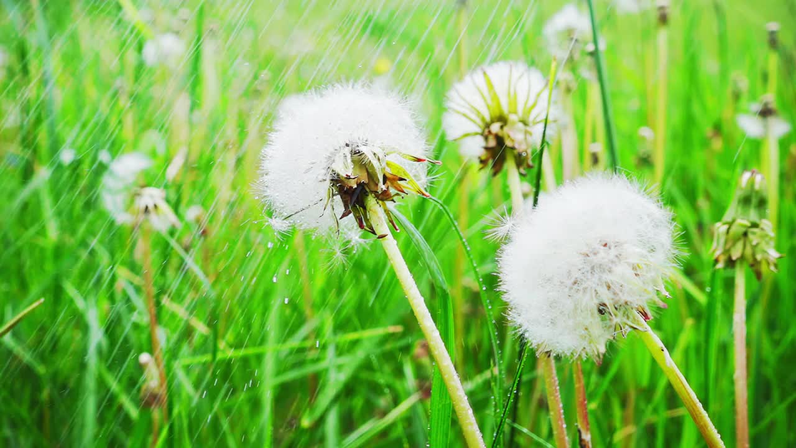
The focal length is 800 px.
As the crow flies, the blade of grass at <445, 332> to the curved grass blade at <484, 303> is 1.4 centimeters.
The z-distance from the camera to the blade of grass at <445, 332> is 19.0 centimeters.
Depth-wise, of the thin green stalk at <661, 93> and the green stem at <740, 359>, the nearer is the green stem.
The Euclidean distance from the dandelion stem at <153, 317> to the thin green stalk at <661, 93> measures 23.4 centimeters.
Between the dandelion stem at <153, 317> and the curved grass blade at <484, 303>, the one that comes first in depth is the curved grass blade.
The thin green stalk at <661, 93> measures 0.4 centimeters across.
